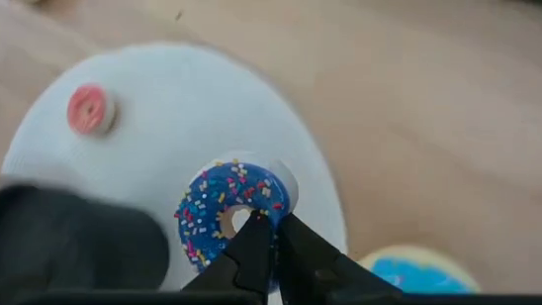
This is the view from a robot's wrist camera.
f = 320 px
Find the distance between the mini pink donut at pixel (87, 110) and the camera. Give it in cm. Approximately 28.6 cm.
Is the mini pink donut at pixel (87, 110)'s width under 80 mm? Yep.
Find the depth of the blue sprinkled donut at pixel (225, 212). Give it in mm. Approximately 110 mm.
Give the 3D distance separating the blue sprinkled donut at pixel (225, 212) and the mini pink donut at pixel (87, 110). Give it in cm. Approximately 23.3 cm.
